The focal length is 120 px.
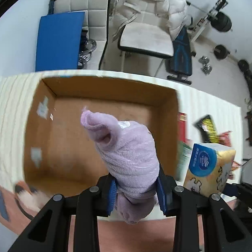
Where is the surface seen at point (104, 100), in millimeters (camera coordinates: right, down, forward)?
(-60, -74, 344)

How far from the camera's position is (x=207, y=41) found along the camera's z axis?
1419mm

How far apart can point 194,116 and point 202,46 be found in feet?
6.258

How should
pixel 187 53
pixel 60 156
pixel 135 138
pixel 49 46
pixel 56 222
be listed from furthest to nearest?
pixel 187 53 → pixel 49 46 → pixel 60 156 → pixel 135 138 → pixel 56 222

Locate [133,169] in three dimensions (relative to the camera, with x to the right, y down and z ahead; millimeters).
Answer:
(5, 31, 84)

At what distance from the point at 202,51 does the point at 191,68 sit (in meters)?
0.694

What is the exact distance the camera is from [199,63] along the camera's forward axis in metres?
1.311

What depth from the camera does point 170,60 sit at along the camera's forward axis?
1.146 m

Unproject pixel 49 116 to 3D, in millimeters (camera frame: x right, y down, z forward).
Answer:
(-217, -29, 301)

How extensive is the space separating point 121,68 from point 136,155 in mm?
1135

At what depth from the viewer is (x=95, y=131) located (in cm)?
8.0

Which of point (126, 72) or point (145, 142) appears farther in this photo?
point (126, 72)

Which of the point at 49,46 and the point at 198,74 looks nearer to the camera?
the point at 49,46

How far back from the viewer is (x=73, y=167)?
297 mm

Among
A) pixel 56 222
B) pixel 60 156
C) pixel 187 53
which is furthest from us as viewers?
pixel 187 53

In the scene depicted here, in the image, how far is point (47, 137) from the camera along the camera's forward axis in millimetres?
298

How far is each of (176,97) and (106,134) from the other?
0.230 meters

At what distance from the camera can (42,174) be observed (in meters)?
0.262

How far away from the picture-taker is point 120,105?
1.148ft

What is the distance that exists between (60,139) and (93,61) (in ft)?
1.932

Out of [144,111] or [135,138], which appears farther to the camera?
[144,111]

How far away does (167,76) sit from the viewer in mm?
1186

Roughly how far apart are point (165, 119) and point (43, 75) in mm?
435
